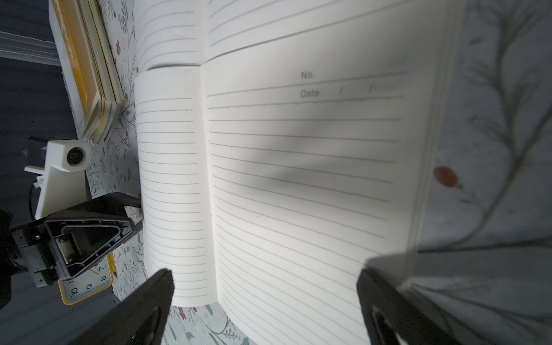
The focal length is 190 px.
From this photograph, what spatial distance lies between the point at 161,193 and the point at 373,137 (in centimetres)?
17.0

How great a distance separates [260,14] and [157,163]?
0.134m

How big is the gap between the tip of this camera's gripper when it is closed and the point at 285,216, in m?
0.037

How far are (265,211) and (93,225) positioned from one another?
189mm

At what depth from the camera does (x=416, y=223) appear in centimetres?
8.1

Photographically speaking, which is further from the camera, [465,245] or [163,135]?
[163,135]

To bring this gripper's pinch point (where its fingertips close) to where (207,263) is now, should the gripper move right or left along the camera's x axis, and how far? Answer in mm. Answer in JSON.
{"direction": "left", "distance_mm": 57}

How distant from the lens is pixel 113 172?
1.255 ft

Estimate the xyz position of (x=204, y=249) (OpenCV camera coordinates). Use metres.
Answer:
(-0.058, 0.069, 0.178)

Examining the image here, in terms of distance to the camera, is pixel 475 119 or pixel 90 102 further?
pixel 90 102

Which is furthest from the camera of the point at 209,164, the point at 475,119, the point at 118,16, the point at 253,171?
the point at 118,16

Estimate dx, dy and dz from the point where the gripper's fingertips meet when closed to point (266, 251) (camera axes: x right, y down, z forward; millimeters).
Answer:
(-2, 4, 41)

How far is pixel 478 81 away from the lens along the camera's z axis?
64 mm

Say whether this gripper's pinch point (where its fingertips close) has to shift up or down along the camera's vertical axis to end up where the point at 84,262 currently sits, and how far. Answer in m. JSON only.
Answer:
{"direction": "down", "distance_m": 0.038}

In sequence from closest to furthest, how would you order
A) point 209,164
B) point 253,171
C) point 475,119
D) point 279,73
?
point 475,119, point 279,73, point 253,171, point 209,164

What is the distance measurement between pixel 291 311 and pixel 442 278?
9.2 centimetres

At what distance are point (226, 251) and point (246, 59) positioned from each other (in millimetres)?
139

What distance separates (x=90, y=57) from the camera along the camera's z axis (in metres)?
0.265

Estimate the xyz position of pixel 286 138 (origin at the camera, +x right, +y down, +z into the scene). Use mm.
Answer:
(11, -17, 113)

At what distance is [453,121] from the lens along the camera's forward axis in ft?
0.226

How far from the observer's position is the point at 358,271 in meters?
0.100

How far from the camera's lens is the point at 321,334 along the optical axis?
0.120 metres

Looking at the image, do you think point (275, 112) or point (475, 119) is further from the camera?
point (275, 112)

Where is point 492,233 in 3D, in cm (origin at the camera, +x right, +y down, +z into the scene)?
(7.9, 2.1, 6.8)

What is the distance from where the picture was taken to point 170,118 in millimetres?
158

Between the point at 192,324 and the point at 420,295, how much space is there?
26.7 centimetres

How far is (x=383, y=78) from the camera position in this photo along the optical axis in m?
0.079
